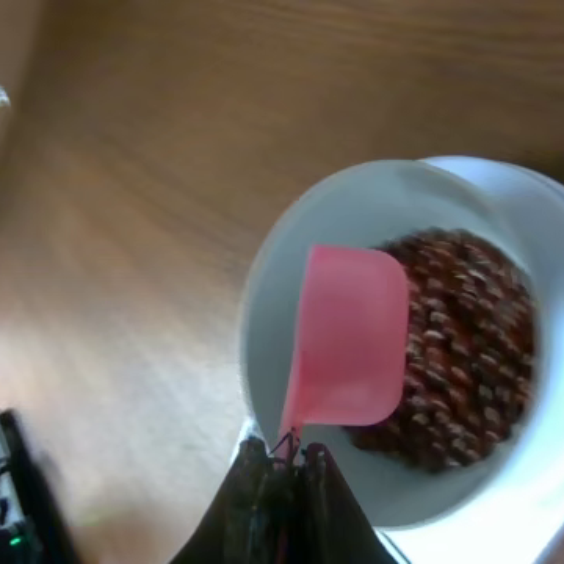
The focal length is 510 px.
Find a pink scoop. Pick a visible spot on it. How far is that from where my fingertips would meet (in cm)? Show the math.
Where the fingertips would meet: at (293, 468), depth ≈ 9.5 cm
Pink scoop: at (347, 376), depth ≈ 11.7 cm
Forward = object depth - fingertip depth = 11.7 - 9.5 = 2.2 cm
Right of the fingertips ≈ 1.2 cm
Down from the fingertips ≈ -1.3 cm
Total distance = √(forward² + right² + down²) = √(2.2² + 1.2² + (-1.3)²) = 2.8 cm
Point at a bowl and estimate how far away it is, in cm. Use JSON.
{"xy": [387, 198], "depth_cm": 19.2}
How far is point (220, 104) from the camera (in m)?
0.40
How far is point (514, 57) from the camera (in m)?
0.24
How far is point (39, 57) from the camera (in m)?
0.74
